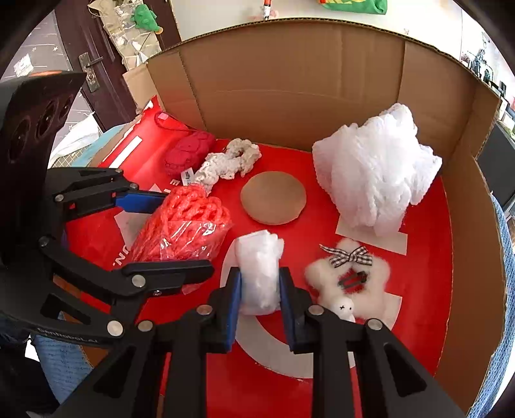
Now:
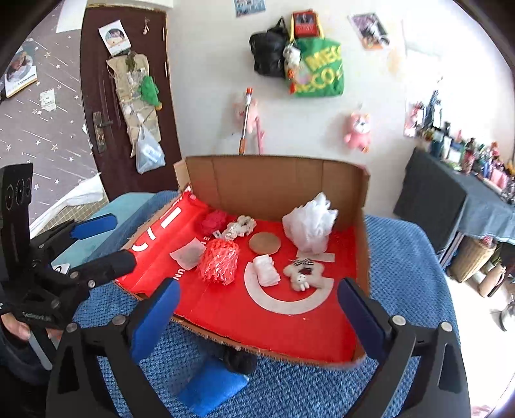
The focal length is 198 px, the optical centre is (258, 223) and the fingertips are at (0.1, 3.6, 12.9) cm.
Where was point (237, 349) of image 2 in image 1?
out of view
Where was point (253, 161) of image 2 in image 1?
[250, 38]
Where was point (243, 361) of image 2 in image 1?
out of view
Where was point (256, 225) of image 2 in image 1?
[260, 156]
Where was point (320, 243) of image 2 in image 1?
[397, 219]
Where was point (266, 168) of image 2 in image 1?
[280, 50]
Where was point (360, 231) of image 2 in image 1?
[469, 201]
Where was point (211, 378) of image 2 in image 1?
out of view
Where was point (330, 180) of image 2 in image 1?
[416, 85]
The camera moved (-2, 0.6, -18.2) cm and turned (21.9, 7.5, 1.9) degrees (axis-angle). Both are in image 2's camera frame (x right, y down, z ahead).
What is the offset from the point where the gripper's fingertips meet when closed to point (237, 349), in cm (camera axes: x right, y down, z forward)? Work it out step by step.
In image 1: out of view, so can't triangulate
Depth by eye ≈ 16.8 cm
Right of the camera ≈ -2.1 cm
Down from the camera ≈ 12.6 cm
From the fingertips = (right, down, depth) - fingertips = (-2.1, 12.6, 16.8) - (0.1, 3.6, 12.9) = (-2.2, 9.0, 3.9) cm
Between the fingers? no
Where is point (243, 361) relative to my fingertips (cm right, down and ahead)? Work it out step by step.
In image 1: out of view, so can't triangulate
Depth by eye ≈ 17.0 cm
Right of the camera ≈ -1.6 cm
Down from the camera ≈ 14.4 cm
From the fingertips = (right, down, depth) - fingertips = (-1.6, 14.4, 17.0) - (0.1, 3.6, 12.9) = (-1.7, 10.8, 4.1) cm
Between the fingers? no
